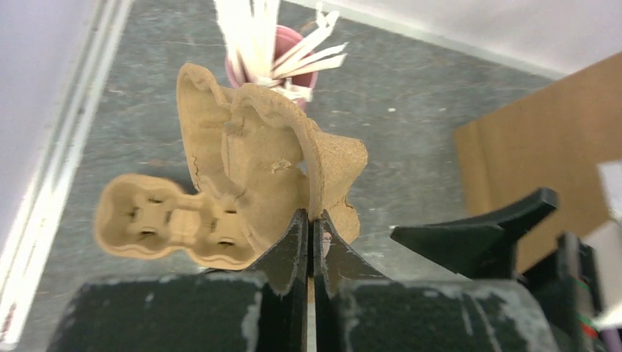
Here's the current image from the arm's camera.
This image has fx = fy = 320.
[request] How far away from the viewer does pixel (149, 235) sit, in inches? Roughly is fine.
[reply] roughly 17 in
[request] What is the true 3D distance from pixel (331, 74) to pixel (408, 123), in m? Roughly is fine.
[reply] roughly 0.16 m
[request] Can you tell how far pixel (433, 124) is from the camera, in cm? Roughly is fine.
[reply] roughly 57 cm
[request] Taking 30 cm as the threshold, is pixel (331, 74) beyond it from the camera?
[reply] yes
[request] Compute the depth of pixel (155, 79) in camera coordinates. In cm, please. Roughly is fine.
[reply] roughly 50 cm
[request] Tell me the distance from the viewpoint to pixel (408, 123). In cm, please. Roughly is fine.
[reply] roughly 56 cm
